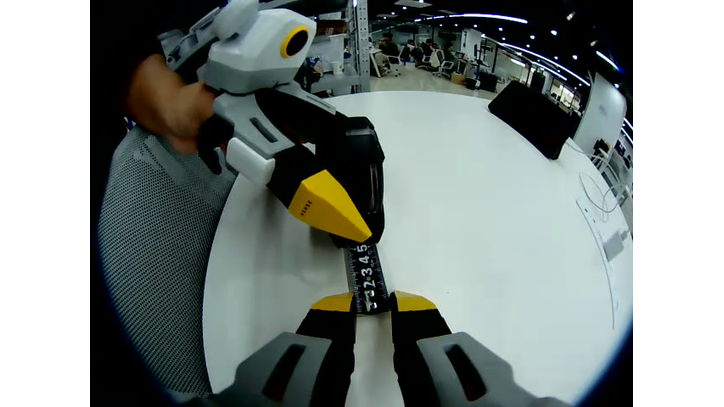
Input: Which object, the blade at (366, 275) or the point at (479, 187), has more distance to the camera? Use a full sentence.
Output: Between the blade at (366, 275) and the point at (479, 187), the object deeper in the scene is the point at (479, 187).
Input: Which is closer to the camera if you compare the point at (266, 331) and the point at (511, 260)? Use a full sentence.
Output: Checking the point at (266, 331) against the point at (511, 260), the one with less depth is the point at (266, 331).
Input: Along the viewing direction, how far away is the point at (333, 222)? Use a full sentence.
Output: Along the camera's viewing axis, the point at (333, 222) is 10.0 cm out.
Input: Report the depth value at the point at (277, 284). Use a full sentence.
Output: The depth of the point at (277, 284) is 12.8 cm.
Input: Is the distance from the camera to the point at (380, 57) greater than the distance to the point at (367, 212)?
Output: Yep
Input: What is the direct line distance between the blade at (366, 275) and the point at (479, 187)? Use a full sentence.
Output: From the blade at (366, 275) to the point at (479, 187) it is 16.3 cm.
